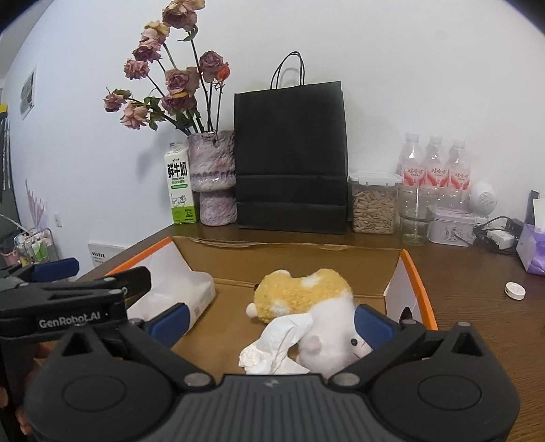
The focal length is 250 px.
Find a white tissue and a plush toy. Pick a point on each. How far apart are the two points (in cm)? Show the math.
White tissue: pixel (265, 356), depth ≈ 19.9 cm
Plush toy: pixel (281, 295), depth ≈ 25.4 cm
Gap across the image ≈ 4.6 cm
Depth gap = 25.4 - 19.9 = 5.5 cm
Distance = √(gap across the image² + depth gap²) = √(4.6² + 5.5²) = 7.2 cm
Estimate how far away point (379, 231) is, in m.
0.521
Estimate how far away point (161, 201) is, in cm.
82.2
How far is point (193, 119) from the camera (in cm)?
53.8
